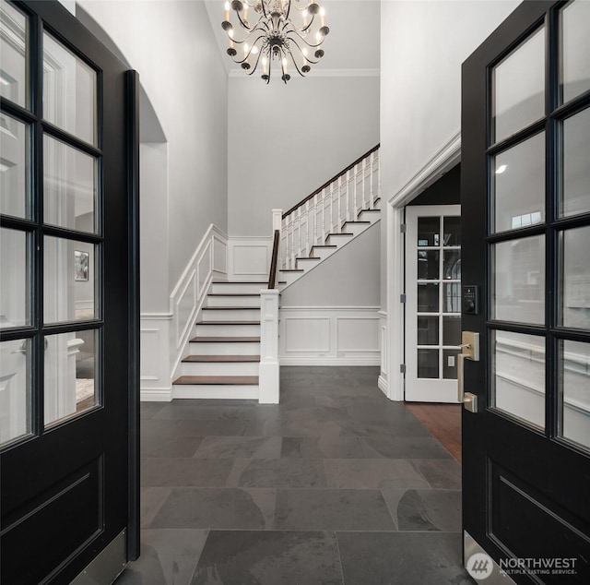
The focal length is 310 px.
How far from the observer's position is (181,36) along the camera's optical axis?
147 inches

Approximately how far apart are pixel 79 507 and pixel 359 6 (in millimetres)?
6360

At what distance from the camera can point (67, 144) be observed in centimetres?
104

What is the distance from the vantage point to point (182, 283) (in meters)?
3.82

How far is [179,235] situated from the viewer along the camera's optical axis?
3764 millimetres

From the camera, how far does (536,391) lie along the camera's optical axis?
1.05 metres

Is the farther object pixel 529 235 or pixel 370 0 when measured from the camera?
pixel 370 0

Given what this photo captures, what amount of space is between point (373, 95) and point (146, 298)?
5660 mm

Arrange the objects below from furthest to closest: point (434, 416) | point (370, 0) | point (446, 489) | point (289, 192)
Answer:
point (289, 192) → point (370, 0) → point (434, 416) → point (446, 489)

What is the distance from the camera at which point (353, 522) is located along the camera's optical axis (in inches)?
61.6

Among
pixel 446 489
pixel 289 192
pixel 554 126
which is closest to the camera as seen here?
pixel 554 126

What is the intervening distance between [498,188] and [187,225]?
365 centimetres

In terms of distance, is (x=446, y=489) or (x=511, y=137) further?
(x=446, y=489)

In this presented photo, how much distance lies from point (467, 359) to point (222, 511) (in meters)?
1.44

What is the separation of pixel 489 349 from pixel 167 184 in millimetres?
3398

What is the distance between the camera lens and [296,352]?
495 cm

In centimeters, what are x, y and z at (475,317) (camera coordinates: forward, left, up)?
(124, -71, -10)

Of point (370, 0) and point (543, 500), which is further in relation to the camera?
point (370, 0)

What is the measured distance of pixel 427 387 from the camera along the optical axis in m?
3.28

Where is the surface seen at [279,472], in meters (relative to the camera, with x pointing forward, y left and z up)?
(2.00, 0.10, -1.15)

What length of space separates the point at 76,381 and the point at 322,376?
138 inches

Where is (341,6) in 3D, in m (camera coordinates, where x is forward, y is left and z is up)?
(4.64, -0.69, 4.21)

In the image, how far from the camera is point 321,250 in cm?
497
